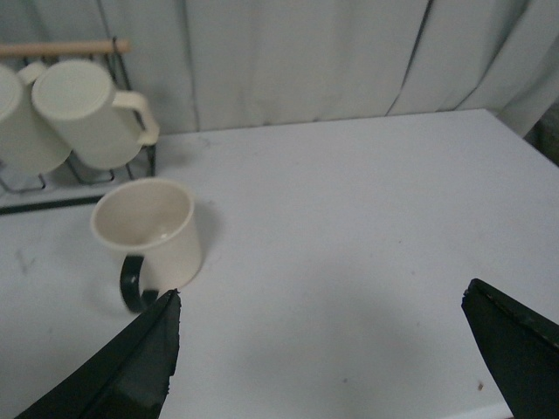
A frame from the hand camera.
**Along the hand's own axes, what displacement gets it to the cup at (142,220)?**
6.5 inches to the left, 5.2 inches down, 10.2 inches forward

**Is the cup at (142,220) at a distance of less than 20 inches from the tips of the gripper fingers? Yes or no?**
yes

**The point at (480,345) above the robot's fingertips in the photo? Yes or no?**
no

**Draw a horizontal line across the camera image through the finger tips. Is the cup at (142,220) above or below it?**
above

